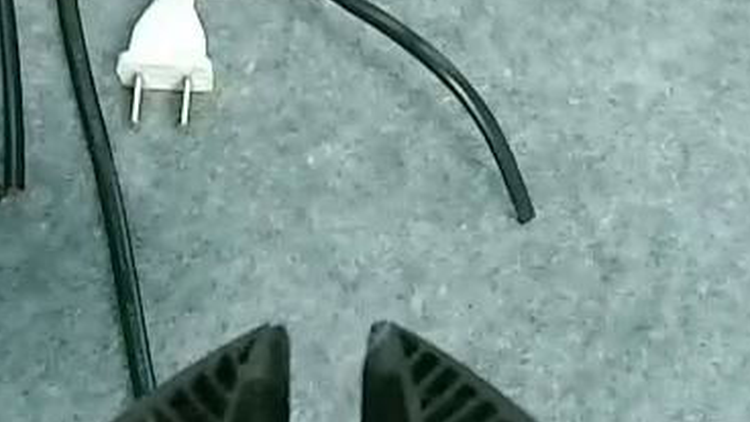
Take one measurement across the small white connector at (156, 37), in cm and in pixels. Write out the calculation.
Real size ≈ 1.9 cm
Edges: (131, 37), (204, 37)
Size in the image = 204 - 131 = 73 px
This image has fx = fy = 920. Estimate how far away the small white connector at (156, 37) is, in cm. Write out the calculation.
Depth = focal length * real size / size in the image = 920 * 1.9 / 73 = 23.9 cm
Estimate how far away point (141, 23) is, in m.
0.24
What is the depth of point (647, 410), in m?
0.23
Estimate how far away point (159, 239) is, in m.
0.23
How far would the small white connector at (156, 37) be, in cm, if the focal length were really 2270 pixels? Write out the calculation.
Depth = focal length * real size / size in the image = 2270 * 1.9 / 73 = 59.1 cm
